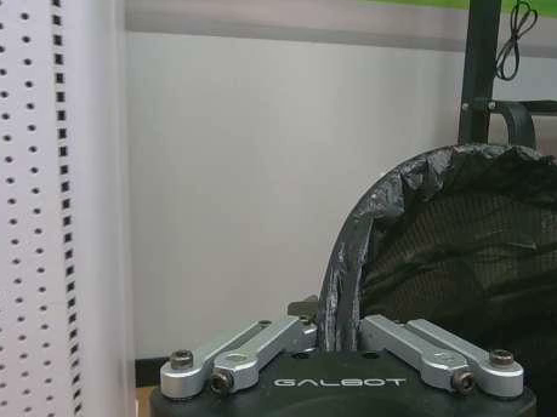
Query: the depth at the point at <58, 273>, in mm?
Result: 387 millimetres
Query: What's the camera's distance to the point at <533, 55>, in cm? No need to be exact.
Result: 101 centimetres
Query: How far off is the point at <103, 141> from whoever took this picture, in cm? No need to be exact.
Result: 41 centimetres
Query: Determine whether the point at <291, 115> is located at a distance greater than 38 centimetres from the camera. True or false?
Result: true
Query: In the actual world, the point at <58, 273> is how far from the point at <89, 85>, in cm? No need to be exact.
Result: 15 centimetres
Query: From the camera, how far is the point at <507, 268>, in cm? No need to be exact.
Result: 26 centimetres
